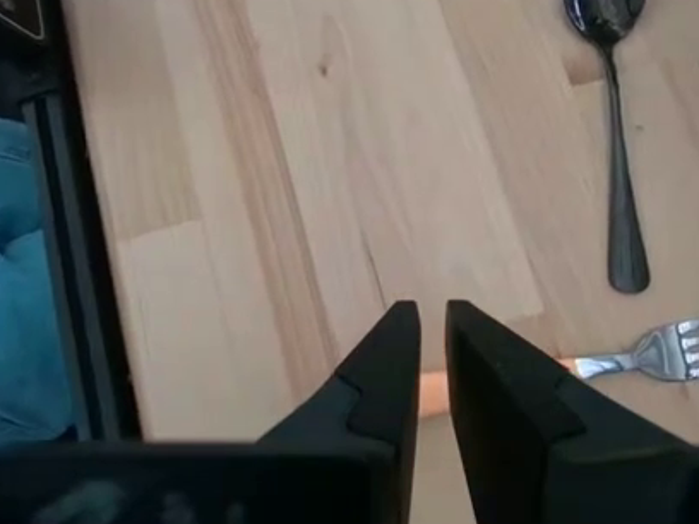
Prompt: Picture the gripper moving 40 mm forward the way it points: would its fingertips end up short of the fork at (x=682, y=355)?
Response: Yes

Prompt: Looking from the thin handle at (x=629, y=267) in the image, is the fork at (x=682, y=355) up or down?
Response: Down

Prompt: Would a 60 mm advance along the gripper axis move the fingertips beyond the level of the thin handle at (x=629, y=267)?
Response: No

